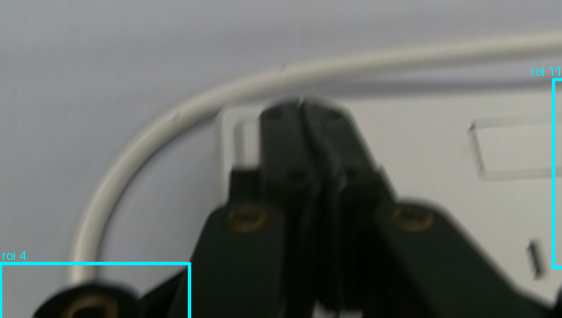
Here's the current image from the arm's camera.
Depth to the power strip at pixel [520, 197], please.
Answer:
Approx. 12 centimeters.
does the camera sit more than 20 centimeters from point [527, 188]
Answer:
No.
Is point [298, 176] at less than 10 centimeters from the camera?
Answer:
Yes.
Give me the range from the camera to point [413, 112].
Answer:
Approx. 12 centimeters.
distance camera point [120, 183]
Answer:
Approx. 14 centimeters.
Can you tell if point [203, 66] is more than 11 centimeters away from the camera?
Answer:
Yes.
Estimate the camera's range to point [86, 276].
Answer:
Approx. 13 centimeters.
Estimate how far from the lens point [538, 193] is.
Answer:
Approx. 12 centimeters.
